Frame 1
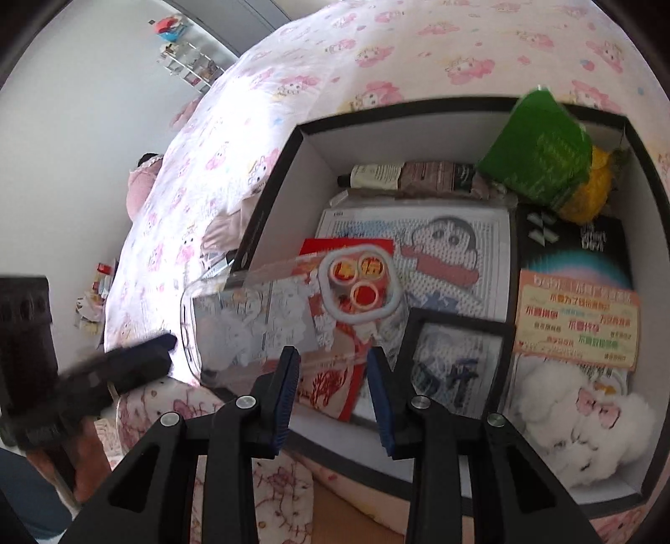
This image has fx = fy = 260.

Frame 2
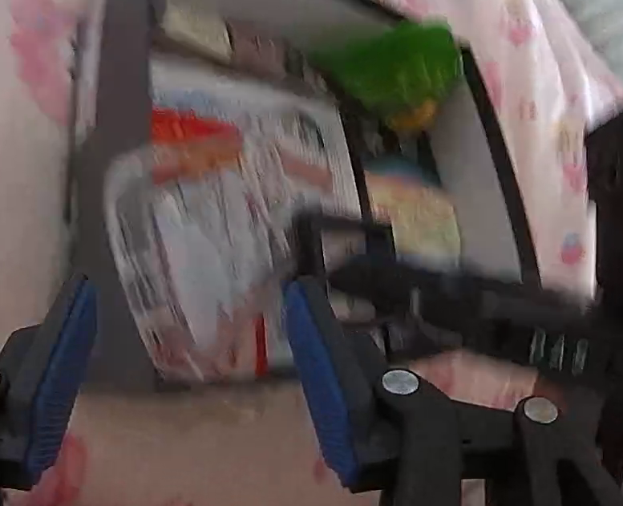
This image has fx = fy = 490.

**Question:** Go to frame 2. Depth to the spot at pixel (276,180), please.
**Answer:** 0.285m

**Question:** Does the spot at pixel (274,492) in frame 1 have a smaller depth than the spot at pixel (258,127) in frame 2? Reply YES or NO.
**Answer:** YES

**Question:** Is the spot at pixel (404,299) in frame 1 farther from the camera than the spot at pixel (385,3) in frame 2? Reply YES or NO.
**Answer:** NO

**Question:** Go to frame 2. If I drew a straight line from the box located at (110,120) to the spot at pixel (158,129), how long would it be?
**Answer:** 0.050m

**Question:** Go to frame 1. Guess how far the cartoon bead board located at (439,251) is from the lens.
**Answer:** 0.171m

